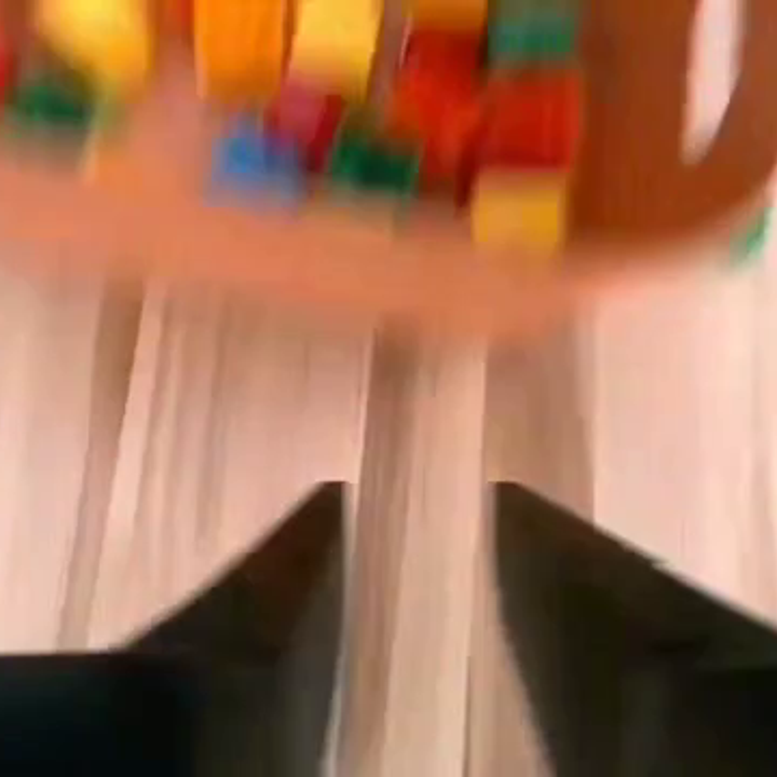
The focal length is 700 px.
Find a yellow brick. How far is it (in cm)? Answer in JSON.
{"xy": [318, 61], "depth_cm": 26.2}
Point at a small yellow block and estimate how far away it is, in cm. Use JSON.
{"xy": [519, 206], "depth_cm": 24.4}
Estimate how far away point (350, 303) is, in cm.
24.3
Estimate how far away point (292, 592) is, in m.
0.07
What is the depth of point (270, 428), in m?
0.26
